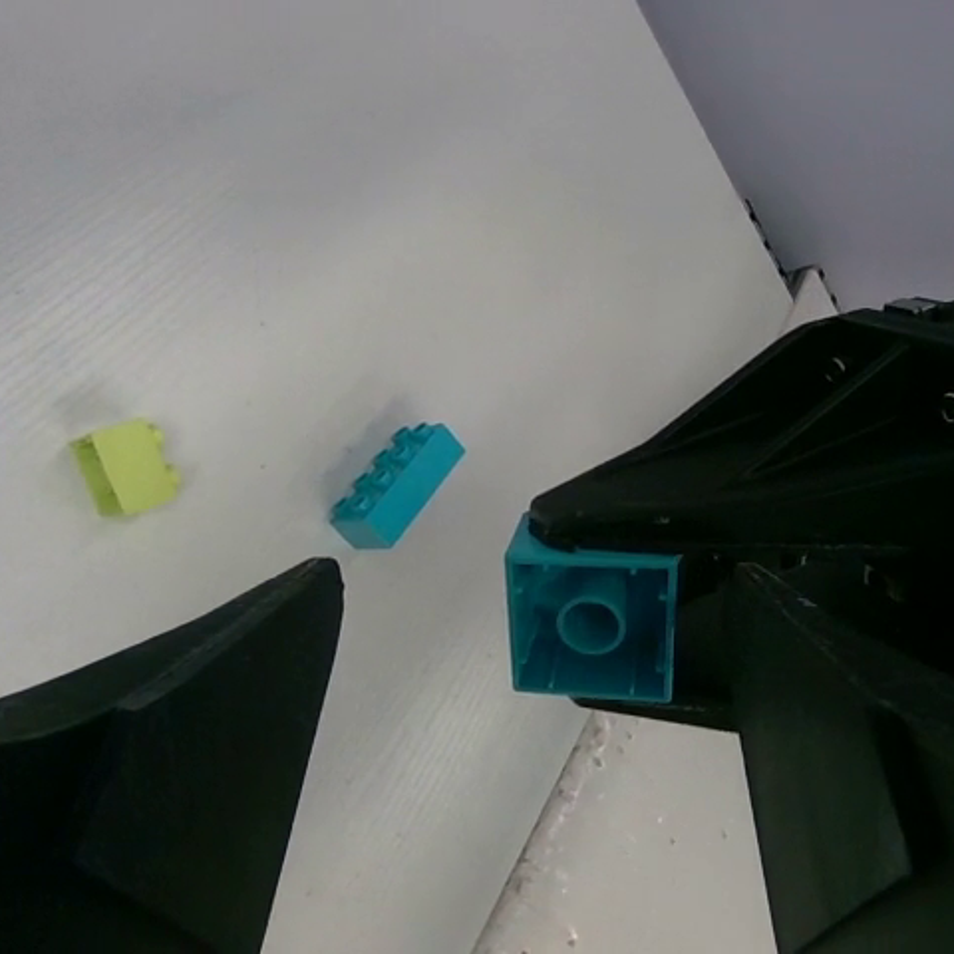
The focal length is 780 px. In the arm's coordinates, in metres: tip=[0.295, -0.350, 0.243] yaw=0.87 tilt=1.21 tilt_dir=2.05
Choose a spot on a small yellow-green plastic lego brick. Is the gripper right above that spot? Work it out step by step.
Small yellow-green plastic lego brick: pixel (122, 466)
Going straight down, the gripper lands at: (525, 577)
Gap right in the picture ~ -0.021 m
Gap up in the picture ~ 0.044 m
Picture right, in the arm's axes = (cos(yaw), sin(yaw)) = (cos(0.87), sin(0.87)) = (0.645, 0.764)
Picture up, in the arm's axes = (-sin(yaw), cos(yaw)) = (-0.764, 0.645)
Move = gap right * picture right + gap up * picture up = -0.021 * (0.645, 0.764) + 0.044 * (-0.764, 0.645) = (-0.047, 0.012) m
Goal = tip + move = (0.295, -0.350) + (-0.047, 0.012) = (0.248, -0.338) m
Length of the move = sqrt((-0.047)**2 + 0.012**2) = 0.049 m
Lined up (within 0.02 m)? 0.049 >= 0.02, so no
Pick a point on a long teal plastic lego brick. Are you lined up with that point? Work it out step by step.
Long teal plastic lego brick: pixel (591, 611)
Going straight down, the gripper lands at: (525, 577)
Gap right in the picture ~ 0.011 m
Gap up in the picture ~ -0.007 m
Picture right, in the arm's axes = (cos(yaw), sin(yaw)) = (cos(0.87), sin(0.87)) = (0.645, 0.764)
Picture up, in the arm's axes = (-sin(yaw), cos(yaw)) = (-0.764, 0.645)
Move = gap right * picture right + gap up * picture up = 0.011 * (0.645, 0.764) + (-0.007) * (-0.764, 0.645) = (0.012, 0.004) m
Goal = tip + move = (0.295, -0.350) + (0.012, 0.004) = (0.307, -0.346) m
Length of the move = sqrt(0.012**2 + 0.004**2) = 0.013 m
Lined up (within 0.02 m)? 0.013 < 0.02, so yes
